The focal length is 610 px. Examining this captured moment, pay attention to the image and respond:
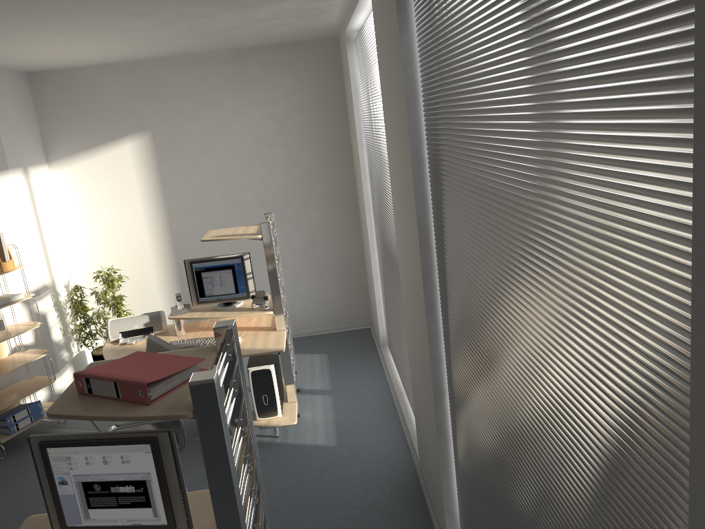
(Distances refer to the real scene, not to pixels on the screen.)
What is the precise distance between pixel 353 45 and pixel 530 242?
4161 millimetres

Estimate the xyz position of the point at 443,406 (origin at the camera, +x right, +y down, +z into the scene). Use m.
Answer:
(0.44, 0.69, 2.96)

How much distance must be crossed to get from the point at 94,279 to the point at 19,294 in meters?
1.40

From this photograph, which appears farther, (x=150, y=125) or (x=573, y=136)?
(x=150, y=125)

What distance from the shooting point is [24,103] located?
5.68 meters

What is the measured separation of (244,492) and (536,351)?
117 centimetres

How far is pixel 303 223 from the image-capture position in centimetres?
633

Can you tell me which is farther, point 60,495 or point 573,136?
point 60,495

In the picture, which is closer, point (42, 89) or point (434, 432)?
point (434, 432)

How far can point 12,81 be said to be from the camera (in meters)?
5.50

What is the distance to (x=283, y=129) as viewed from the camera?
240 inches

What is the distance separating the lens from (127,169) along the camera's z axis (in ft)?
19.9

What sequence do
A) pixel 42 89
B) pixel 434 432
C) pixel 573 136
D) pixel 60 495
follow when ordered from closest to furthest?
1. pixel 573 136
2. pixel 60 495
3. pixel 434 432
4. pixel 42 89

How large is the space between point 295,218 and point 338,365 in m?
1.61

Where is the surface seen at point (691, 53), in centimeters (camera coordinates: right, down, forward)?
(44, -27, 79)

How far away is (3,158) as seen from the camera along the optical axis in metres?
5.18

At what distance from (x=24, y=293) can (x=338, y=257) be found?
9.63 ft

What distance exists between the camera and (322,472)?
400 cm

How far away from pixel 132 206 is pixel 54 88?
131cm

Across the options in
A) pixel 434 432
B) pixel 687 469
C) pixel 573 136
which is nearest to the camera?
pixel 687 469

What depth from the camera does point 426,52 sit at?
2.39 m

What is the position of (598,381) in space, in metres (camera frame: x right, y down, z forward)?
(0.49, 0.23, 1.21)

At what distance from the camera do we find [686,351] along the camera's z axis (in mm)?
891
